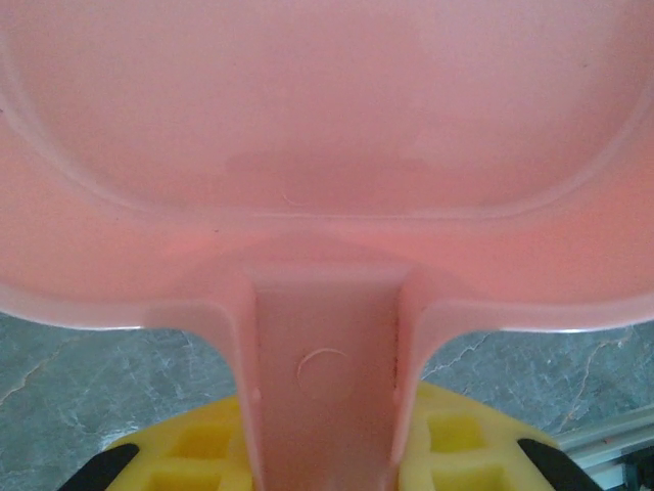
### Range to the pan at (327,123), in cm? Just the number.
7.8

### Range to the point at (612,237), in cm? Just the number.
6.7

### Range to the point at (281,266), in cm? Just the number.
6.2

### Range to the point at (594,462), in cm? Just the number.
41.1

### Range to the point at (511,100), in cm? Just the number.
7.5

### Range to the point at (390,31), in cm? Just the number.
7.2

